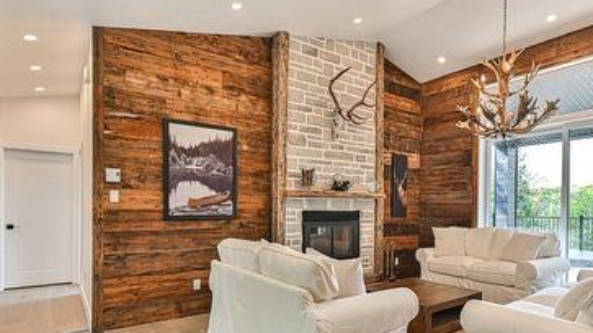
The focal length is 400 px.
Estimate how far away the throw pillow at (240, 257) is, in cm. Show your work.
Endpoints: (216, 250), (259, 256)
Actual size ~ 33.2 cm
Size in pixels = sqrt((259 - 216)**2 + (256 - 250)**2) = 43 px
Depth = focal length * actual size / size in pixels = 400 * 33.2 / 43 = 308.8 cm
